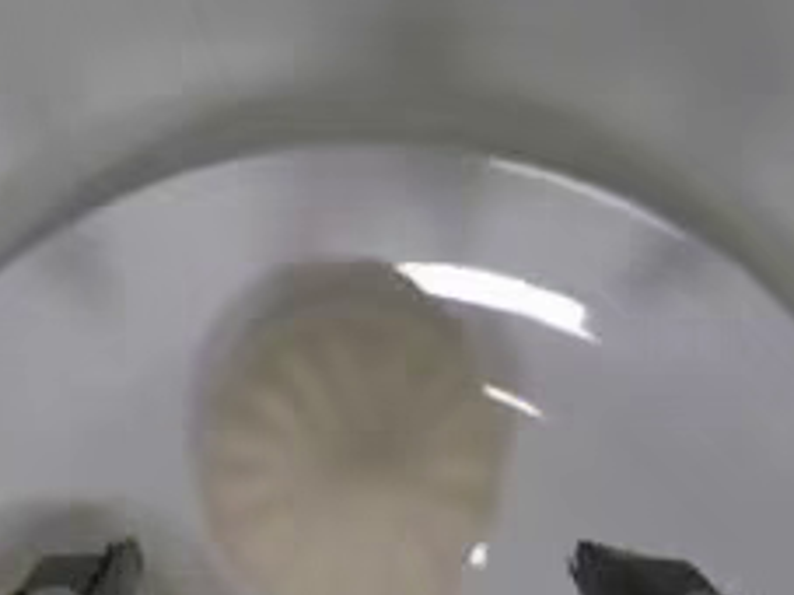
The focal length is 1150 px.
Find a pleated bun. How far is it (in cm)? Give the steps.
Position in the image: (355, 435)
Edge pixels: (235, 566), (468, 318)
Size in pixels = sqrt((468 - 235)**2 + (566 - 318)**2) = 340 px
Real size ~ 9.1 cm
Depth = focal length * real size / size in pixels = 1150 * 9.1 / 340 = 30.8 cm
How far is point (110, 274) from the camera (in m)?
0.289
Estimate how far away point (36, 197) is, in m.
0.307
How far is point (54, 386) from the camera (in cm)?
29.5
